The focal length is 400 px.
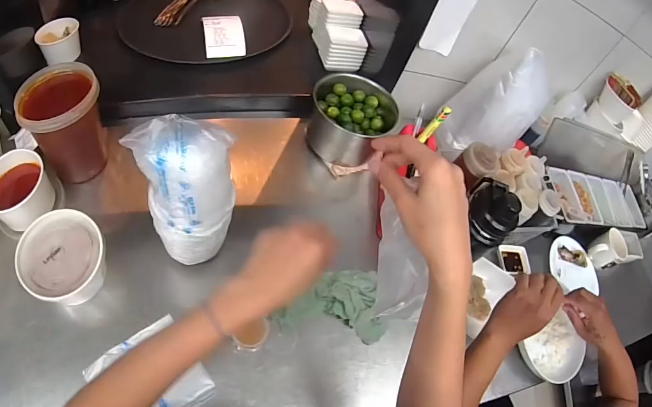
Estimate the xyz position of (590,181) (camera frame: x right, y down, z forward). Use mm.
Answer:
(716, -95, 886)

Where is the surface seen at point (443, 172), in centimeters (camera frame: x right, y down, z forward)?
(9.4, -2.7, 30.7)

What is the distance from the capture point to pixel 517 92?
645mm

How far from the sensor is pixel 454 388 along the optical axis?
33.5 cm

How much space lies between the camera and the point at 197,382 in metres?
0.49

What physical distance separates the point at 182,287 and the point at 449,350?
16.69 inches

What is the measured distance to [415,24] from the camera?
2.131ft

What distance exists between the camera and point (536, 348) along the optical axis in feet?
2.17

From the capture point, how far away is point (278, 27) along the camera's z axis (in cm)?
86.0

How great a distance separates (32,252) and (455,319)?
534 millimetres

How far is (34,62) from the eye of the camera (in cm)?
62.0

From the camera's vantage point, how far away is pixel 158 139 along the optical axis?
1.190ft

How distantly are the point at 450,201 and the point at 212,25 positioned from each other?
0.69 meters

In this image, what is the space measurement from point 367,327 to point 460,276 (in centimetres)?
31.8

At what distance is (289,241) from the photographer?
392 millimetres

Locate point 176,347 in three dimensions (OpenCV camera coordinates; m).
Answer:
(-0.131, 0.125, 0.311)
